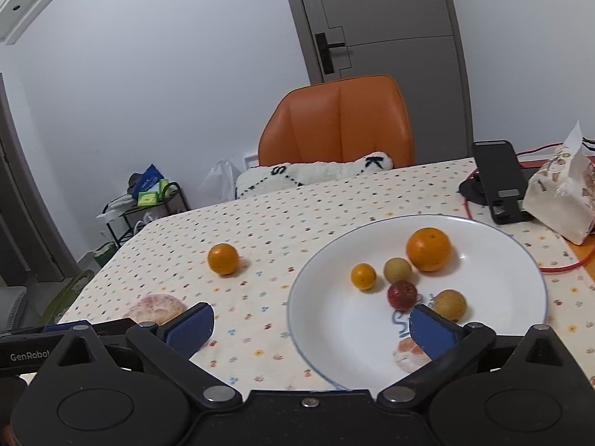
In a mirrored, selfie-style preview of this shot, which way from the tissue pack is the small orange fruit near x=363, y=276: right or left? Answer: Right
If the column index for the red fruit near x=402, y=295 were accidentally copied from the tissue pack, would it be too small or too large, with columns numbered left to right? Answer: Too large
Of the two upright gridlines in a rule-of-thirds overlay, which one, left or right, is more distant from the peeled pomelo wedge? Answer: Left
